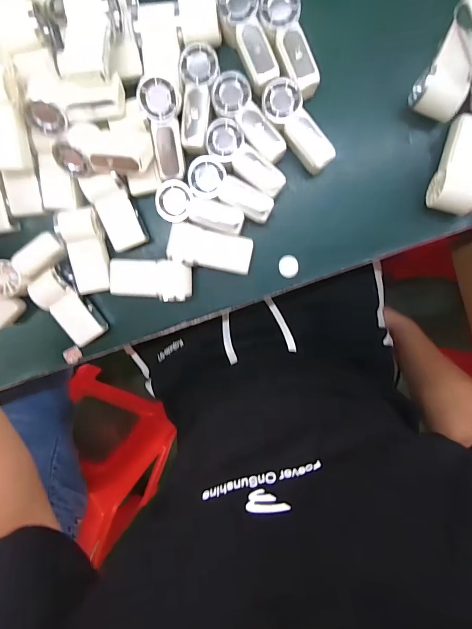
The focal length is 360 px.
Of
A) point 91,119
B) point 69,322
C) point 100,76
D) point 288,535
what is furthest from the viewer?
point 69,322

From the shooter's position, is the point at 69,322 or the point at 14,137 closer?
the point at 14,137

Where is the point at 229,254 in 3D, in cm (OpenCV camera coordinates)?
(-0.7, -6.7, 40.4)

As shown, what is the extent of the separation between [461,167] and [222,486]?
0.381m

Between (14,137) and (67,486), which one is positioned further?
(67,486)

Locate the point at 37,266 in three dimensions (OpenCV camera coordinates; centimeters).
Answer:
(-22.3, -5.4, 40.7)

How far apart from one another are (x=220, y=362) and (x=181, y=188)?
25.3 centimetres

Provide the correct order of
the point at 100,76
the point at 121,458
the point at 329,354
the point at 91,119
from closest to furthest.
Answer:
the point at 100,76
the point at 91,119
the point at 329,354
the point at 121,458

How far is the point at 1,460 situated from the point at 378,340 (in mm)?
487

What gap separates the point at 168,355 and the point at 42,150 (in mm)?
305

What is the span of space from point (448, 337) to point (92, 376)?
107.8 cm

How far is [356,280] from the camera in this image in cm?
53.9

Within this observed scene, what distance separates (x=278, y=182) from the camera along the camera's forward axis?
0.377 meters

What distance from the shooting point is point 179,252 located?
15.74 inches

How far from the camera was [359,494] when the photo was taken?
0.896 ft

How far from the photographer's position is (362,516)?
0.881 ft

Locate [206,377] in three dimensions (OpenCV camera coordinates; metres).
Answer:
(-0.043, 0.093, 0.533)

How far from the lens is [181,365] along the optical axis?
1.781 feet

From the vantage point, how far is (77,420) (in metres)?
1.008

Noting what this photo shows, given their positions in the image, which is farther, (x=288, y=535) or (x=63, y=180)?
(x=63, y=180)

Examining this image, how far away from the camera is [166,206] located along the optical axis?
385mm

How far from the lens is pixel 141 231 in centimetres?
40.7

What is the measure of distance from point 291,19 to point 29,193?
0.325 meters
